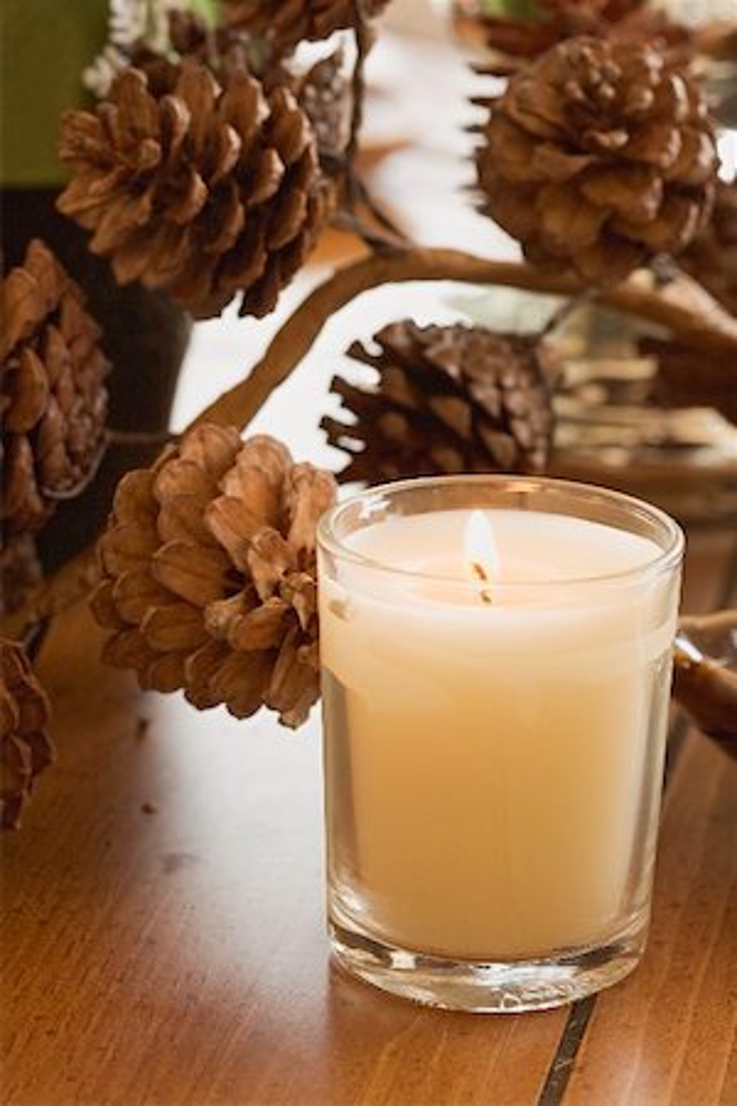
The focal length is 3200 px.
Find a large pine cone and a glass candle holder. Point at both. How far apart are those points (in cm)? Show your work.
Large pine cone: at (217, 573), depth ~ 47.9 cm
Glass candle holder: at (492, 733), depth ~ 44.6 cm
Gap in the image plane ~ 4.6 cm
Depth gap = 47.9 - 44.6 = 3.3 cm
Distance = sqrt(gap in the image plane**2 + depth gap**2) = sqrt(4.6**2 + 3.3**2) = 5.7 cm
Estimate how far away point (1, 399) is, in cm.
50.6
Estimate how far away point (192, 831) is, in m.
0.514
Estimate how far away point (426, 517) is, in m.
0.479
